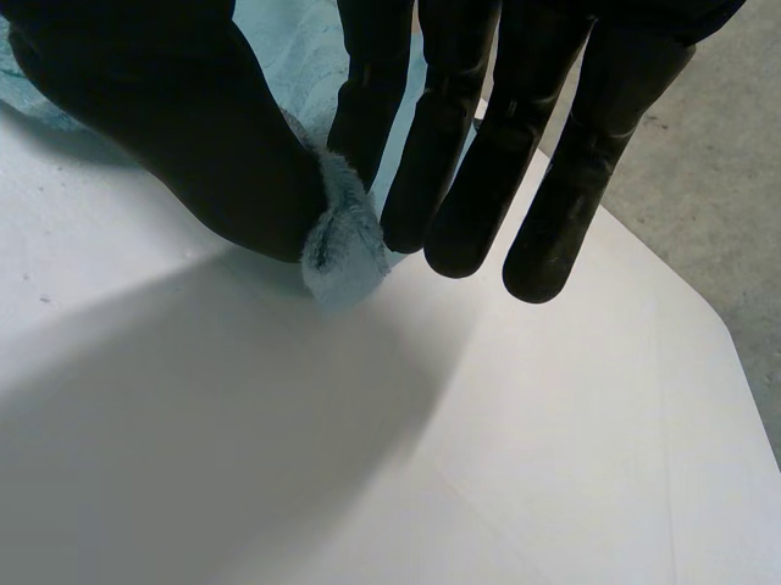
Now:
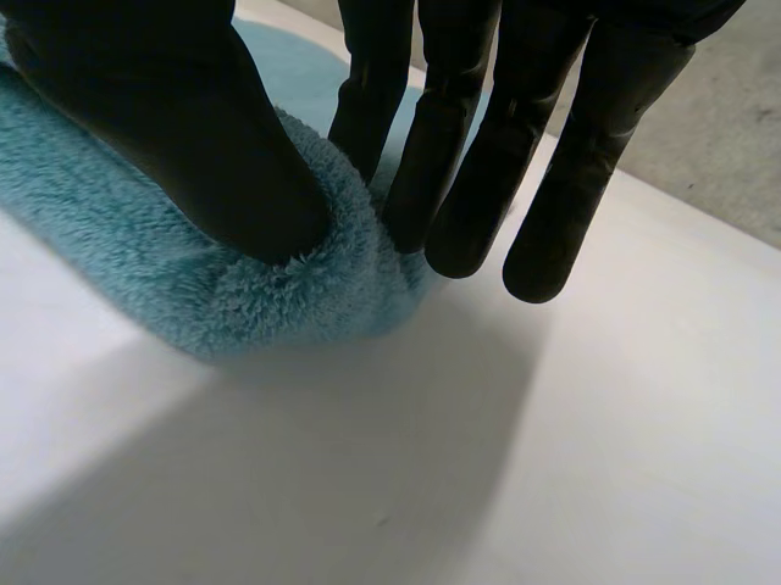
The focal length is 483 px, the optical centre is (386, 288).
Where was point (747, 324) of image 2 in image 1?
hidden
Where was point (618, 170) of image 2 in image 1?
hidden
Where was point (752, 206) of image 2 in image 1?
[626, 196]
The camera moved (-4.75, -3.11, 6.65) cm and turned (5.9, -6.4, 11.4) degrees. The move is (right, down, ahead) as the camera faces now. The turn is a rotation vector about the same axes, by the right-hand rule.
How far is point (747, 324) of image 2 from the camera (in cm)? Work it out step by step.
Same point in image 1: hidden, so can't triangulate
Depth by eye ≈ 26.9 cm
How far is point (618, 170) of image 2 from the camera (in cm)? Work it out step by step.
Same point in image 1: hidden, so can't triangulate
Depth by eye ≈ 54.2 cm
